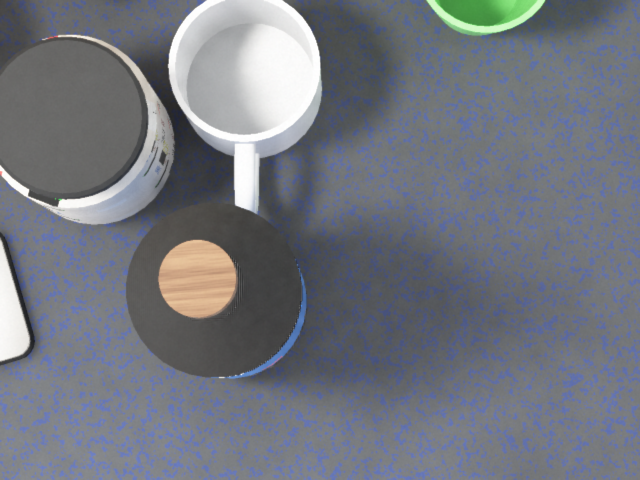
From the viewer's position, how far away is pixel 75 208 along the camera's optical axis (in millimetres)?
1140

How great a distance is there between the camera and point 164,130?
1185mm

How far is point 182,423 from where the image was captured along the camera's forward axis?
125.2 cm

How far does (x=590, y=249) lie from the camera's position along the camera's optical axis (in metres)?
1.25

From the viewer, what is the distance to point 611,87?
4.132ft

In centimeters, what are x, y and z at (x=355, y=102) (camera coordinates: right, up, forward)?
(1.8, 7.0, 126.0)

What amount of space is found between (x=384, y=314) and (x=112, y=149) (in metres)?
0.20

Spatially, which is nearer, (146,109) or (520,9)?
(146,109)

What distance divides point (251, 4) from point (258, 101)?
7.5cm

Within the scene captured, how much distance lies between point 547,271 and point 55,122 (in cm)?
28.2

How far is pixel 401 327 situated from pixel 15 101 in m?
0.25

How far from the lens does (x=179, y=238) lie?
3.407ft

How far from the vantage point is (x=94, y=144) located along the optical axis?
1115 millimetres

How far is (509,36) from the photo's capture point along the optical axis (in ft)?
4.14

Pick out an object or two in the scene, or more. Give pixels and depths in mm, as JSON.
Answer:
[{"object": "bottle", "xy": [216, 292], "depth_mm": 954}]

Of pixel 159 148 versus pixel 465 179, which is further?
pixel 465 179

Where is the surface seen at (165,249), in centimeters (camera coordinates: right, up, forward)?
(-6.5, -0.4, 103.9)
